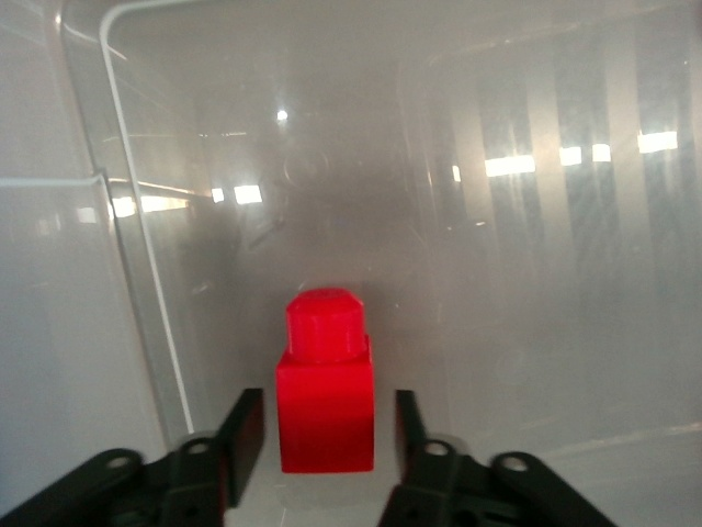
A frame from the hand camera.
Seen from the camera, point (x=475, y=40) lies at a depth of 15.0 cm.
Looking through the camera, point (x=411, y=103) is about 15.4 cm away.
The distance from the camera to point (x=21, y=126) is 15.8 cm.
Point (x=21, y=126) and point (x=631, y=443) sit about 27.1 cm from each other.
As far as I can tell, point (x=631, y=443) is 17.4 cm from the camera.
Point (x=60, y=63) has a depth from the camera of 15.4 cm.
Point (x=529, y=395) is at a depth of 17.1 cm.
